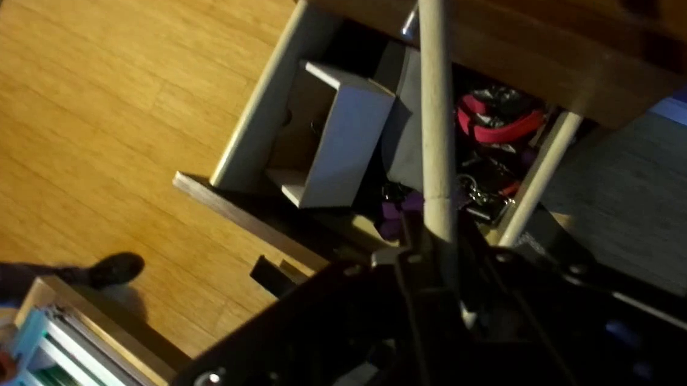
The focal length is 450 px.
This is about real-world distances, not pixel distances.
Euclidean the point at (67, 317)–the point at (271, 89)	0.54 m
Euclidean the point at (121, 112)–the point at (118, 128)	0.06 m
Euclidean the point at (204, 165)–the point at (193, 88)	0.29 m
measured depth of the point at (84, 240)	1.67 m
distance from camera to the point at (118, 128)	1.66 m
